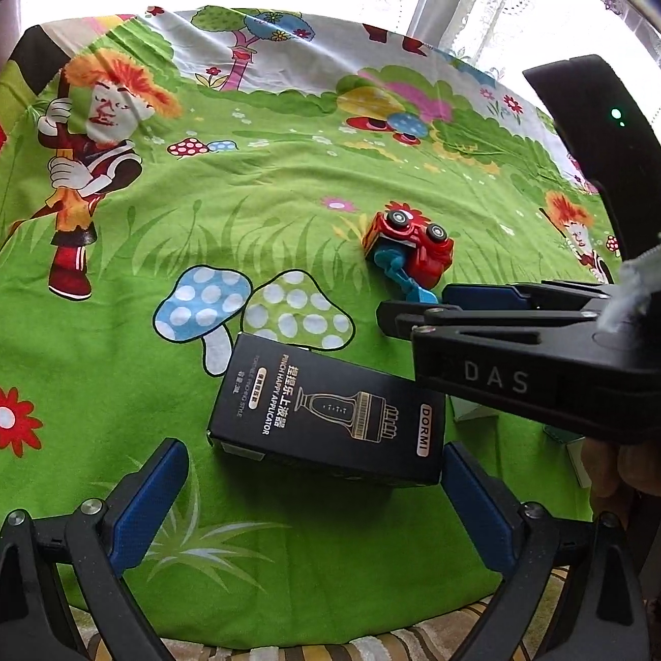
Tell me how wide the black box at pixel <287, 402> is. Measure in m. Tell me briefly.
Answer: Roughly 0.038 m.
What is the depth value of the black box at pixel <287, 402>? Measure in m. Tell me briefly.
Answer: About 0.100 m.
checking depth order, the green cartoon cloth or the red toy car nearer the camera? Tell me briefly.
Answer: The red toy car is closer to the camera.
